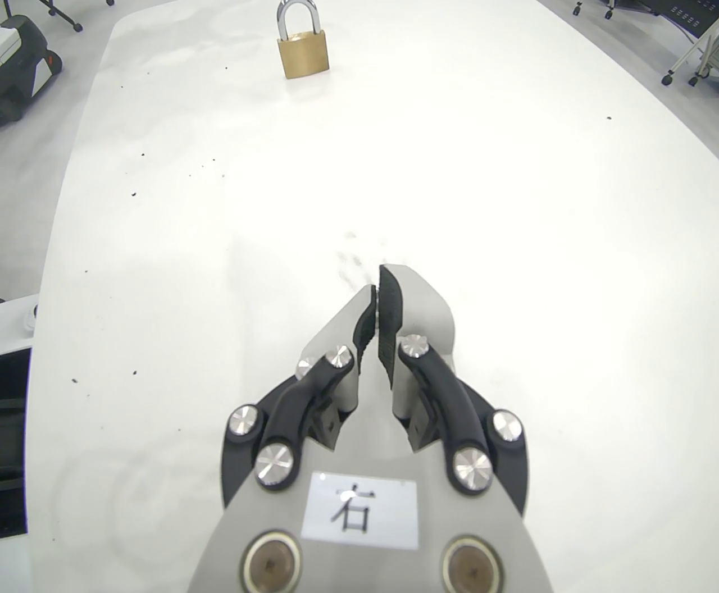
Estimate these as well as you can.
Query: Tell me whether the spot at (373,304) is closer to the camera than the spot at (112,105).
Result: yes
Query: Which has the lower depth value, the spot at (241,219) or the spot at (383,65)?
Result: the spot at (241,219)
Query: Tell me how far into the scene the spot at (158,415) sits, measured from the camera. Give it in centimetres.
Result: 13.6 centimetres
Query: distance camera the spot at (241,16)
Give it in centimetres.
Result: 33.5 centimetres
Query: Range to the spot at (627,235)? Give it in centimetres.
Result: 17.8 centimetres
